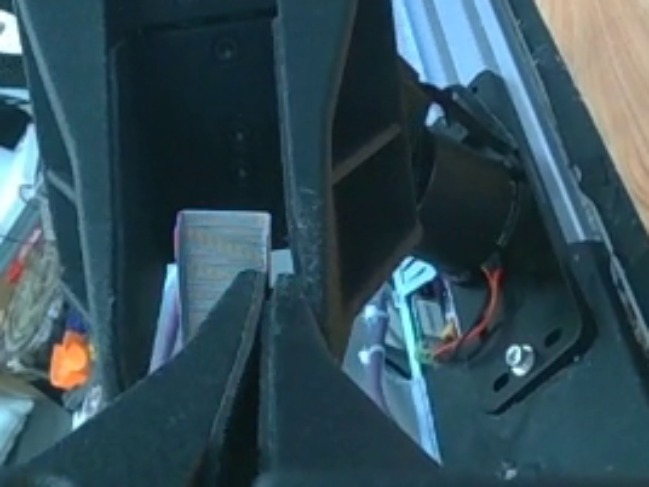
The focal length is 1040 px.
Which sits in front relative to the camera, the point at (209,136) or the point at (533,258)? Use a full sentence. Weighing the point at (209,136) against the point at (533,258) for camera distance, the nearer is the point at (209,136).
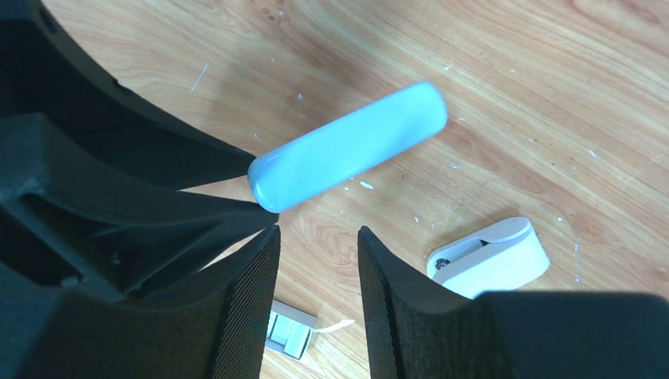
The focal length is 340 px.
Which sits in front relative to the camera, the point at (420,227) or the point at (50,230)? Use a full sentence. Weighing the point at (420,227) against the point at (50,230) for camera distance, the nearer is the point at (50,230).
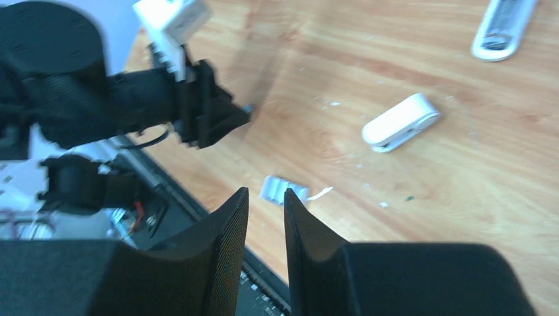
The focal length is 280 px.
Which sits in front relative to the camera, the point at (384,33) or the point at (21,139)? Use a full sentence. Weighing the point at (384,33) against the point at (21,139) for camera distance, the nearer is the point at (21,139).
